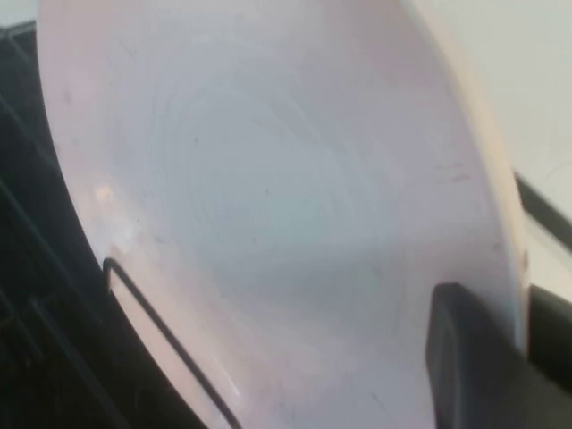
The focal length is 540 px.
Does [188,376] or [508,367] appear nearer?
[508,367]

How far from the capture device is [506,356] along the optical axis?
0.262 feet

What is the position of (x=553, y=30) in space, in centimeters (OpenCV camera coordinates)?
(15.6, -10.8, 30.8)

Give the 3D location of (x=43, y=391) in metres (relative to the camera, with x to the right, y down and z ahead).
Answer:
(-0.117, 0.085, 0.271)

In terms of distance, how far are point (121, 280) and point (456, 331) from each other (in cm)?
17.7

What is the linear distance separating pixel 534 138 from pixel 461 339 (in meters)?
0.24

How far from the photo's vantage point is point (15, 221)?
31.9 cm

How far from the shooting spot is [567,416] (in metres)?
0.06

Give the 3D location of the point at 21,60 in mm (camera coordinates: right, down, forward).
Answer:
(-183, -114, 387)

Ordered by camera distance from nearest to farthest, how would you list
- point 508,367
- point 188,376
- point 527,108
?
point 508,367 → point 188,376 → point 527,108

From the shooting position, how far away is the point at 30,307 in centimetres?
29.3

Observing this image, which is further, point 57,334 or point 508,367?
point 57,334

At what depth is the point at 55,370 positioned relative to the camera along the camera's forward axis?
277 millimetres

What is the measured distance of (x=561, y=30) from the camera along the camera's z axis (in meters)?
0.31

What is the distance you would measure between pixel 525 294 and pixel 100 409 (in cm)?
23.1

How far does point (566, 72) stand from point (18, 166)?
327mm

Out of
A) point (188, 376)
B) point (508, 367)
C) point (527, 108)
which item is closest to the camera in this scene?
point (508, 367)

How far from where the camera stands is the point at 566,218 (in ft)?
0.90

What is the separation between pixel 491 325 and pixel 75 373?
242 millimetres

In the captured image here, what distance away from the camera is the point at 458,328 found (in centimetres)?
9.4

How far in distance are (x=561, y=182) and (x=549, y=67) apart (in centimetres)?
7.1

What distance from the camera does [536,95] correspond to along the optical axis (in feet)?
0.99
